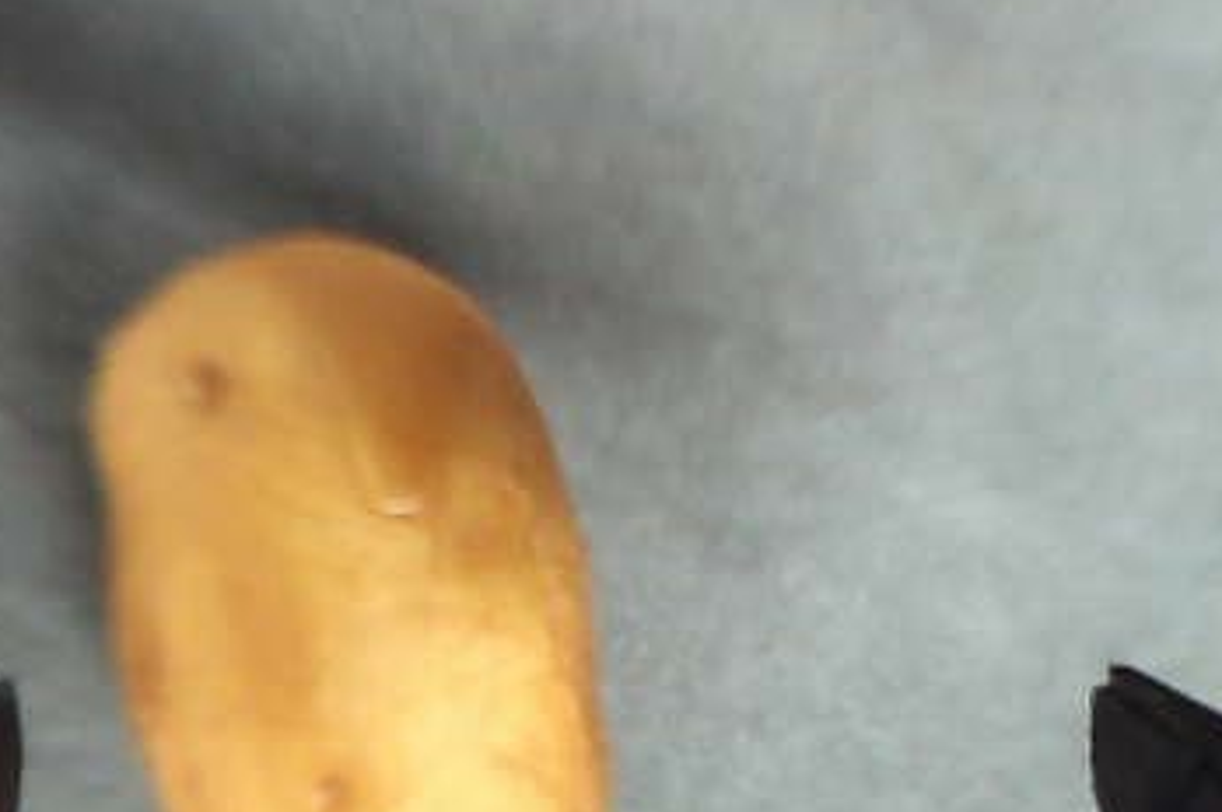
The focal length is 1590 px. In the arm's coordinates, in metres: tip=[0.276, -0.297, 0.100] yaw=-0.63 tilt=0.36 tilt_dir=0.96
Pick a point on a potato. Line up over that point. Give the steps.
Potato: at (355, 614)
Going straight down, the gripper lands at: (565, 639)
Gap right in the picture ≈ -0.023 m
Gap up in the picture ≈ 0.004 m
Picture right, in the arm's axes = (cos(yaw), sin(yaw)) = (cos(-0.63), sin(-0.63)) = (0.808, -0.589)
Picture up, in the arm's axes = (-sin(yaw), cos(yaw)) = (0.589, 0.808)
Move = gap right × picture right + gap up × picture up = -0.023 × (0.808, -0.589) + 0.004 × (0.589, 0.808) = (-0.016, 0.017) m
Target = tip + move = (0.276, -0.297) + (-0.016, 0.017) = (0.260, -0.280) m
Length of the move = √((-0.016)² + 0.017²) = 0.023 m
Lined up before the move (within 0.02 m)? 0.023 ≥ 0.02, so no
